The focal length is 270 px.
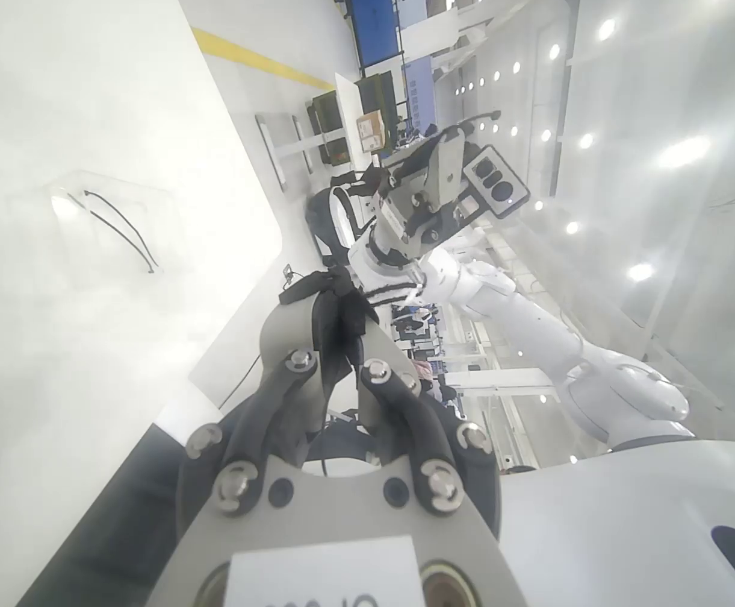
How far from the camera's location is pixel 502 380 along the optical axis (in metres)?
4.700

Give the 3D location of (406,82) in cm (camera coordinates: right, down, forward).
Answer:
(69.6, -412.0, 505.7)

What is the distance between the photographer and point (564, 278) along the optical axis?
5.127 m

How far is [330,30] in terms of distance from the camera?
3.691 meters

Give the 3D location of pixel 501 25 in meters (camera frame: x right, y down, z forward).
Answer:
(2.363, -4.998, 5.010)

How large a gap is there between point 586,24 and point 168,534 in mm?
6630

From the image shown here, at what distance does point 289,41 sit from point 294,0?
0.698 metres

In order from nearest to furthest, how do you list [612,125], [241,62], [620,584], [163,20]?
[620,584] → [163,20] → [241,62] → [612,125]

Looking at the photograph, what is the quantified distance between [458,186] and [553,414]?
5995mm

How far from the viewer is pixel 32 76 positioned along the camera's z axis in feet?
0.672

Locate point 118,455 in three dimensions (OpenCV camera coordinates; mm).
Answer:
(-237, 144, 236)

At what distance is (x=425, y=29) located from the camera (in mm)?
4715

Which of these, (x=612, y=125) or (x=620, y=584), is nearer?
(x=620, y=584)

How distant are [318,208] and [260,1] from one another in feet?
5.221

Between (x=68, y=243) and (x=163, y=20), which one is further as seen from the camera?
(x=163, y=20)

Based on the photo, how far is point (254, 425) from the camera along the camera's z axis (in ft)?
0.229

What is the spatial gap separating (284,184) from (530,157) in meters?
5.376

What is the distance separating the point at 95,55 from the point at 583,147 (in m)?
5.898

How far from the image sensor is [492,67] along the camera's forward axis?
5.520 meters

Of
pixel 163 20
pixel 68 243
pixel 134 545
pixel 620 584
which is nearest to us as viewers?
pixel 68 243

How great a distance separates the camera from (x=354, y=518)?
56mm

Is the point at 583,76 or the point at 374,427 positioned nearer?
the point at 374,427

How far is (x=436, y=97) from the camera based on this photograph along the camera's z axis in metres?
5.756
